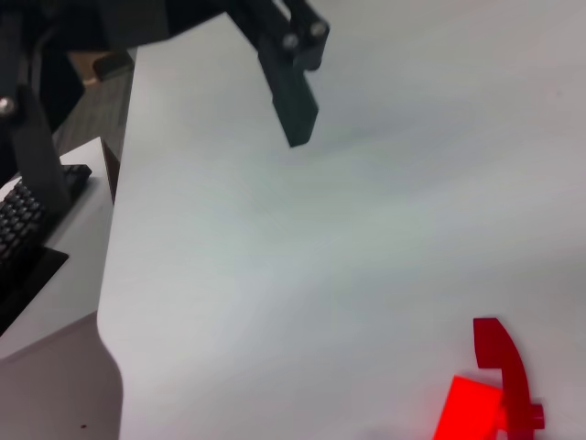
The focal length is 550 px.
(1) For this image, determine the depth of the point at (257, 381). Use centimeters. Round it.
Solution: 27
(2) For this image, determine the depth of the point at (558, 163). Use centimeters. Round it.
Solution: 29
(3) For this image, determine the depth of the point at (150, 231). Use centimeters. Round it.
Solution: 37
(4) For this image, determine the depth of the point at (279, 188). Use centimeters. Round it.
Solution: 36
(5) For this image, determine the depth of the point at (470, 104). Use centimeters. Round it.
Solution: 34
